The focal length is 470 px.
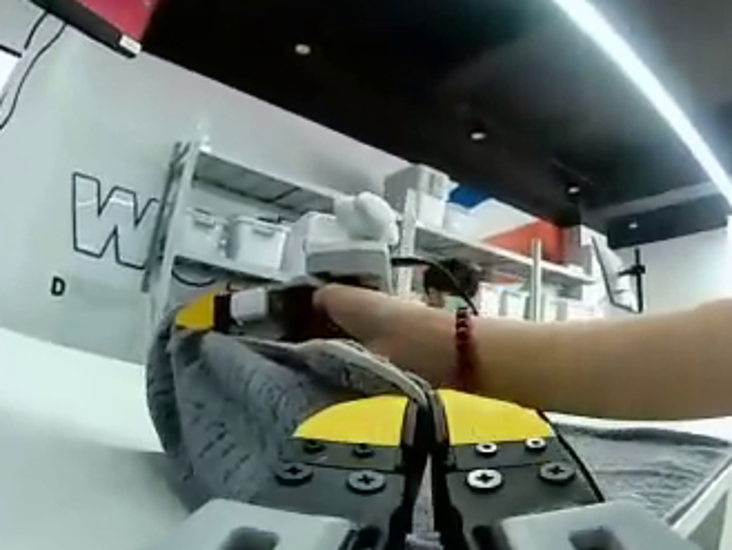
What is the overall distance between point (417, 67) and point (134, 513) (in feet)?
11.47

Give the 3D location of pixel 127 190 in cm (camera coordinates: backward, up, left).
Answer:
(-259.5, 45.3, 147.2)

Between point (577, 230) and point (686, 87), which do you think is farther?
point (577, 230)

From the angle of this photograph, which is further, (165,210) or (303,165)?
(303,165)

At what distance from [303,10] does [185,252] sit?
1.76 meters

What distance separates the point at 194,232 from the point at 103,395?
82.06 inches

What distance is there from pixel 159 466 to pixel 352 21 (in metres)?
3.12

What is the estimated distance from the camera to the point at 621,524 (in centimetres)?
5.7

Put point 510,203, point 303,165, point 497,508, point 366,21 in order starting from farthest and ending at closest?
point 510,203, point 303,165, point 366,21, point 497,508

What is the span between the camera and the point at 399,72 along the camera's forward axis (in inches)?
130.79

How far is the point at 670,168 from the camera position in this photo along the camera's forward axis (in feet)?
13.46

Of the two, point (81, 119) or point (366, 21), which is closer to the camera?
point (81, 119)

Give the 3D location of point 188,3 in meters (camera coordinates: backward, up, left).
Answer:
(-2.678, 1.786, 1.287)

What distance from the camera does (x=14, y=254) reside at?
2095 mm

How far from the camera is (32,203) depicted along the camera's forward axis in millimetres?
2182

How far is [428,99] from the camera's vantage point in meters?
3.62

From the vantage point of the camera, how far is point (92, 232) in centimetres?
242.8

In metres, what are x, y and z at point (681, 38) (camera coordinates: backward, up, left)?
(-2.460, 1.586, -2.239)

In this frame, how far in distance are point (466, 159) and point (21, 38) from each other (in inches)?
149.14

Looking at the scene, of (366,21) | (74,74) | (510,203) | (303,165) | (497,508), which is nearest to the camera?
(497,508)

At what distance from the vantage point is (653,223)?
5013mm

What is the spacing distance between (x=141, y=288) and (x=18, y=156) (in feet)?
3.55

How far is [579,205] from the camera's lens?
4955mm
